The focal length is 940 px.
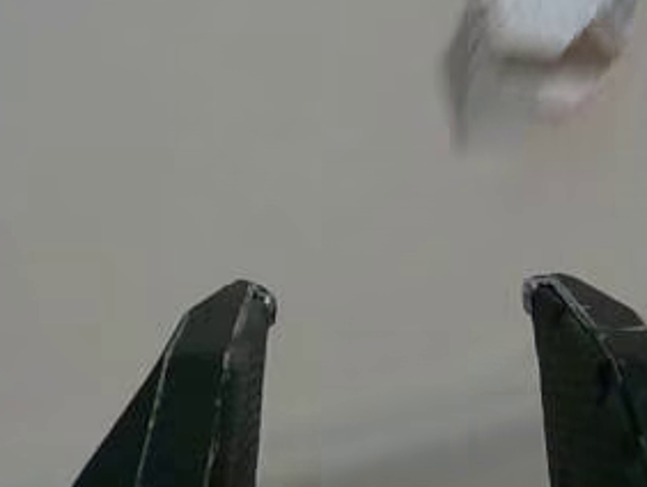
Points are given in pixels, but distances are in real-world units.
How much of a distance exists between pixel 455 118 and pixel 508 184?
2.8 cm

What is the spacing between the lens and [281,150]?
284 millimetres

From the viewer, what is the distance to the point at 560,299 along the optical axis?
0.099m

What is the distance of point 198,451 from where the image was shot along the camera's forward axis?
7.7cm

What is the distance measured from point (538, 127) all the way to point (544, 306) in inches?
7.06

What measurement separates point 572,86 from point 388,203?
0.217ft

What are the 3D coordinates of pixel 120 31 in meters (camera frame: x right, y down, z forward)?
(-0.071, -0.074, 0.322)

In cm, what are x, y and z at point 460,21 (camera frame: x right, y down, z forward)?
(4.4, -7.1, 29.7)

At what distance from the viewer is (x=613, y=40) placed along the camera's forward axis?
0.896 ft

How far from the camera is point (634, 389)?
0.080 meters

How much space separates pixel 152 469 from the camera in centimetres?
7.6

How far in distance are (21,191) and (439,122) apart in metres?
0.132

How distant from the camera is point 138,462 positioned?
7.6 centimetres

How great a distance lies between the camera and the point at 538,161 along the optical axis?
0.269 metres

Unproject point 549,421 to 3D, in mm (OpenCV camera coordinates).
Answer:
(24, 19, 100)

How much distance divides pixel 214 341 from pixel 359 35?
0.740ft

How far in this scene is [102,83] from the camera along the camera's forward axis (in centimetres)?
31.0
